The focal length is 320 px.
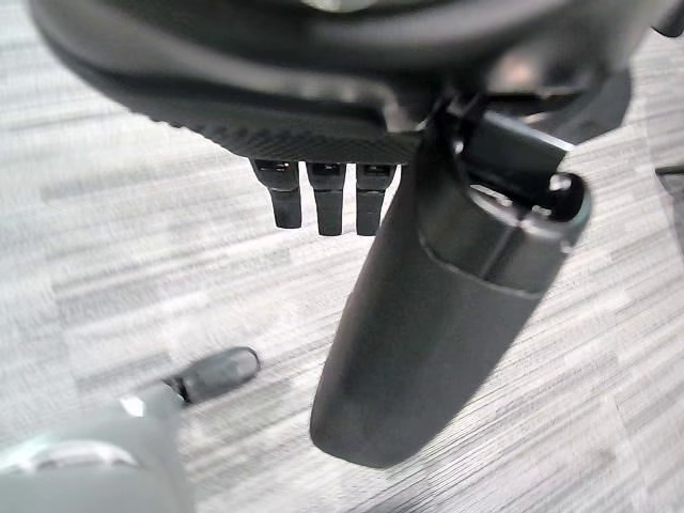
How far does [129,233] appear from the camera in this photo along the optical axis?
54.2cm

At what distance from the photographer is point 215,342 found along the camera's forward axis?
0.55 metres

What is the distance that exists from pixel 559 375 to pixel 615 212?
0.47 m

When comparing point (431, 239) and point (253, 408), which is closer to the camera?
point (431, 239)

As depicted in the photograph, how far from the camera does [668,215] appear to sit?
2.963 ft

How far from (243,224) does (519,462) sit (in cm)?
74.3

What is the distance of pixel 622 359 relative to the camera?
788mm

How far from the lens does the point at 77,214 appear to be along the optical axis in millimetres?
526

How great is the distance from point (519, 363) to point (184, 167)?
78.9 cm

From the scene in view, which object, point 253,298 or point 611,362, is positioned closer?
point 253,298

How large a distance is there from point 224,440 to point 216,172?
469mm

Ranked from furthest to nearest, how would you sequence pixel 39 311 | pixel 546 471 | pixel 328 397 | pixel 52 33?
1. pixel 546 471
2. pixel 39 311
3. pixel 328 397
4. pixel 52 33

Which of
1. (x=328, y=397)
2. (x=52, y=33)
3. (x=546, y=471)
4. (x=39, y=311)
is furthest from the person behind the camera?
(x=546, y=471)

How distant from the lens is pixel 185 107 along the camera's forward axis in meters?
0.06

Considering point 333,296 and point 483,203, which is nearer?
point 483,203

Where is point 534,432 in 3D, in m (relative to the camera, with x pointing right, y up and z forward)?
(0.385, -0.354, 0.703)

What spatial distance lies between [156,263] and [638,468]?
112.9cm

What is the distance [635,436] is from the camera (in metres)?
0.77

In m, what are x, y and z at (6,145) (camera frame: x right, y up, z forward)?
(-0.560, 0.196, 0.508)

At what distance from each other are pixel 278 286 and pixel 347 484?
38.0 cm

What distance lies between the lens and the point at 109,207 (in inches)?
21.23

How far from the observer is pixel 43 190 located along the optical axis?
0.52 meters

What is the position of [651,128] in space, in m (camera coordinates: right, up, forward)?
(0.863, 0.410, 0.944)
